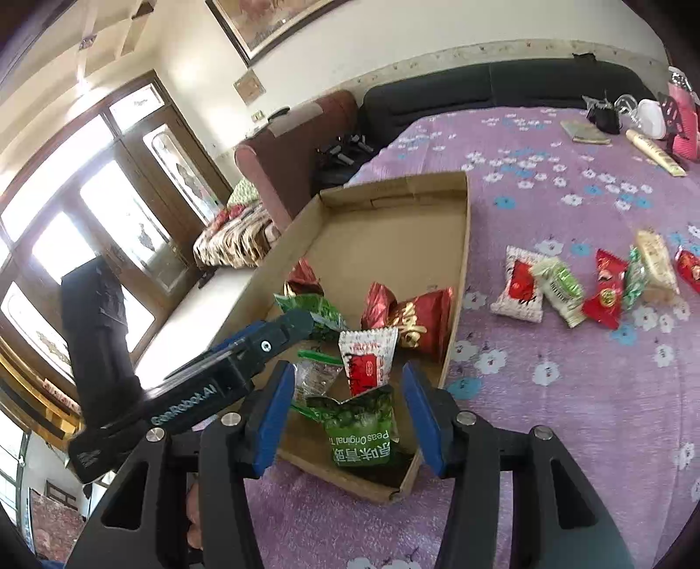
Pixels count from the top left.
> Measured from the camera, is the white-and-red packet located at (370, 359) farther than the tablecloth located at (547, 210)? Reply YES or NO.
NO
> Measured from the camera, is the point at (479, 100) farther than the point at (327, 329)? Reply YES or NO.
YES
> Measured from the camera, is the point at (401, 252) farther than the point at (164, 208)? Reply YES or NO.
NO
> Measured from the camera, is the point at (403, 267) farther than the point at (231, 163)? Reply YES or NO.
NO
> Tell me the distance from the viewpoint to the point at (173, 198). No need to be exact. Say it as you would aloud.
two thousand three hundred eighty-nine millimetres
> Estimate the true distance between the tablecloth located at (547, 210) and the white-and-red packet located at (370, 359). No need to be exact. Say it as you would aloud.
two hundred forty-two millimetres
